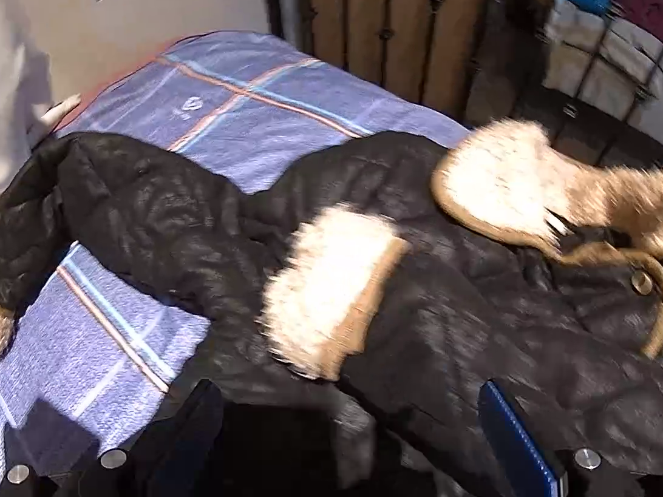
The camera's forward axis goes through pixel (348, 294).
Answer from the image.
1. Write the position of the furry cuff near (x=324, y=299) relative to the camera as x, y, z, in cm, using the axes x right, y up, z forward.
(-1.2, -0.8, 20.2)
